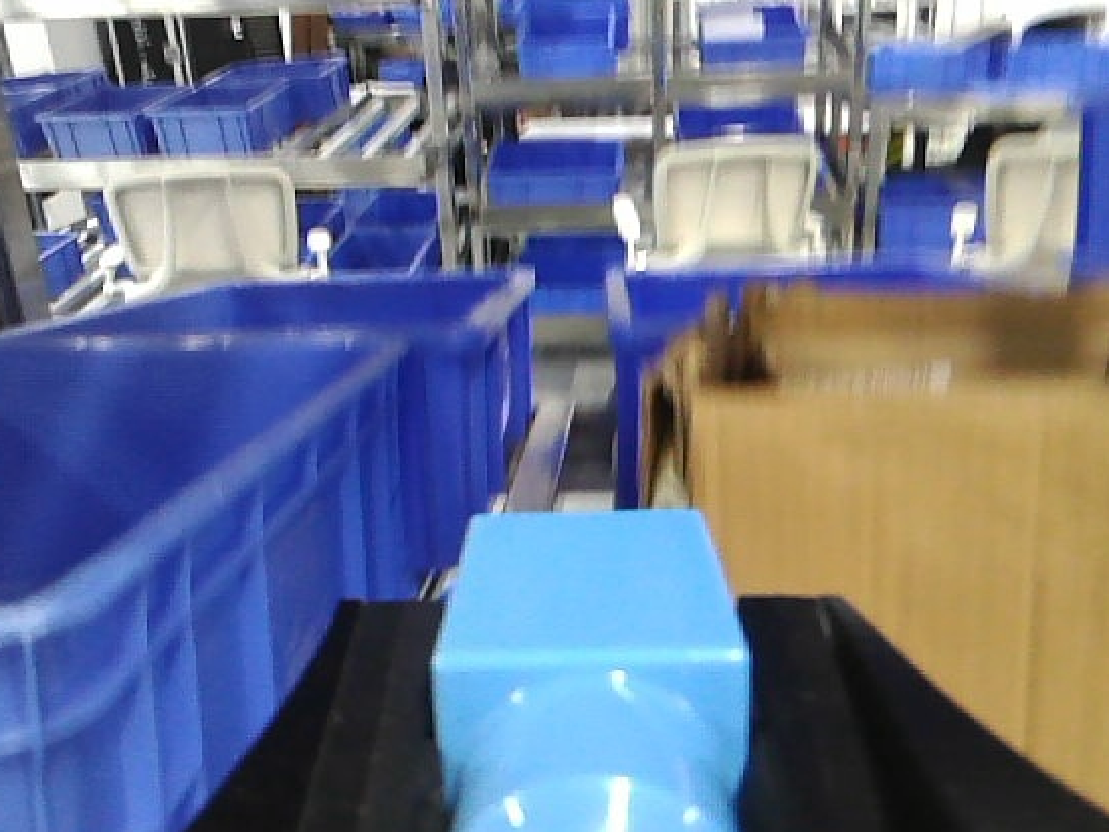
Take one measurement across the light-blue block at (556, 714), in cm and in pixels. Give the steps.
Physical span ≈ 2.8 cm
Endpoints: (435, 716), (748, 713)
Apparent span = √((748 - 435)² + (716 - 713)²) = 313 px
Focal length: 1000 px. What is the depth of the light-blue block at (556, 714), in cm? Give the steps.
Depth = focal length × physical span / apparent span = 1000 × 2.8 / 313 = 8.9 cm
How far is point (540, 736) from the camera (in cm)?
8.5
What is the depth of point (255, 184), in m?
2.143
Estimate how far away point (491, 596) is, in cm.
9.9
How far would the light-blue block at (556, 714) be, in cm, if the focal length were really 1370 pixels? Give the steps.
Depth = focal length × physical span / apparent span = 1370 × 2.8 / 313 = 12.3 cm
